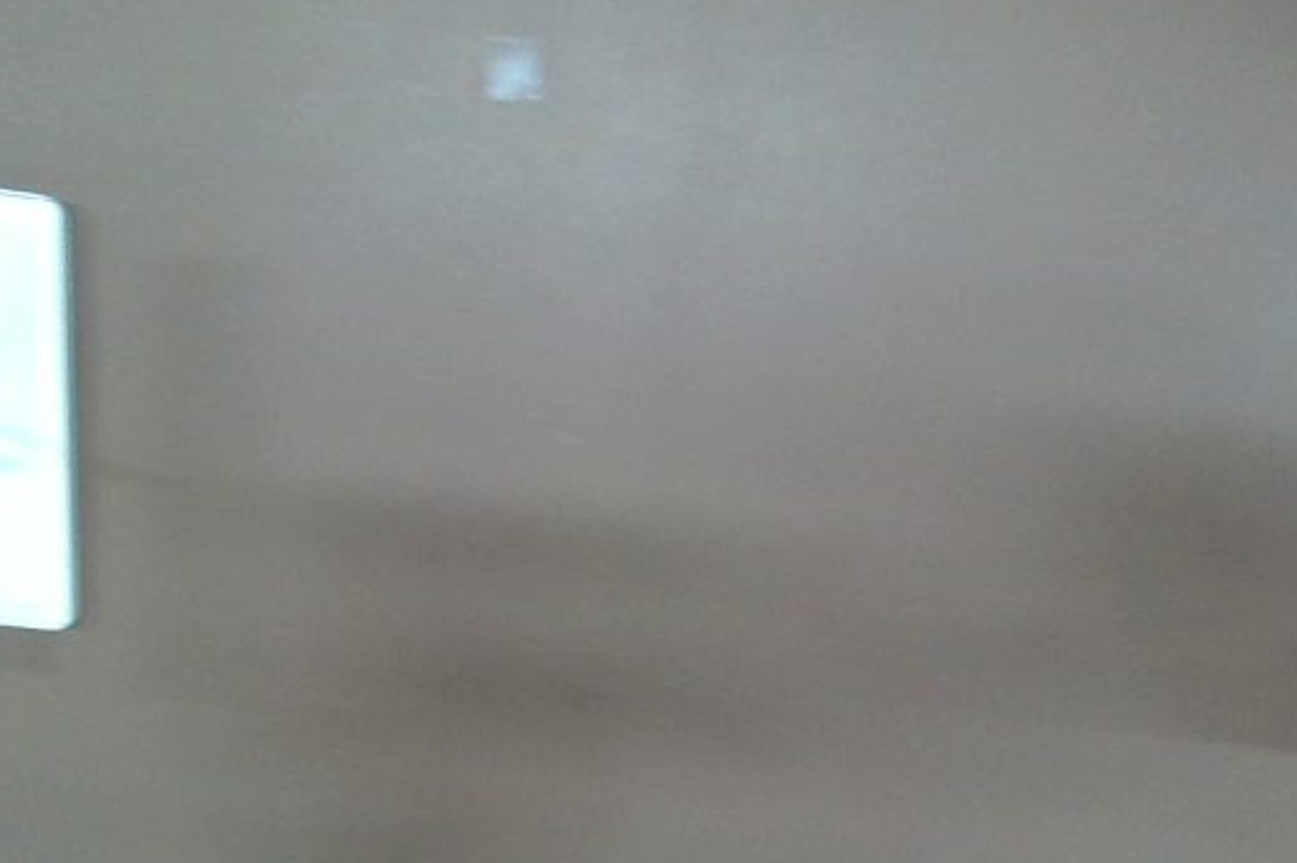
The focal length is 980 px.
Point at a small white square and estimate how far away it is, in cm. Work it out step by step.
Position in the image: (513, 61)
Edges: (514, 39), (514, 102)
Size in the image = 102 - 39 = 63 px
Real size: about 3.1 cm
Depth = focal length * real size / size in the image = 980 * 3.1 / 63 = 48.2 cm
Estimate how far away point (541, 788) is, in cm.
60.4
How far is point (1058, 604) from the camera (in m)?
0.584
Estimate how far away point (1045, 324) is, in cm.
54.2
